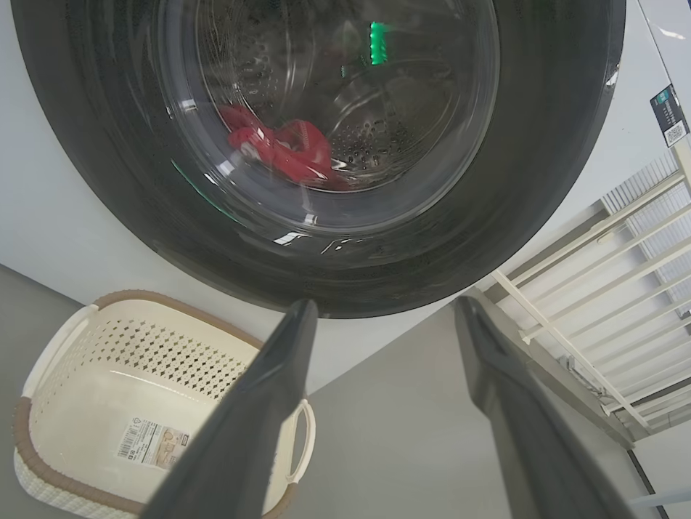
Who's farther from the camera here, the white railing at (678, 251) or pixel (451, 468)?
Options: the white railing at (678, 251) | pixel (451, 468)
the white railing at (678, 251)
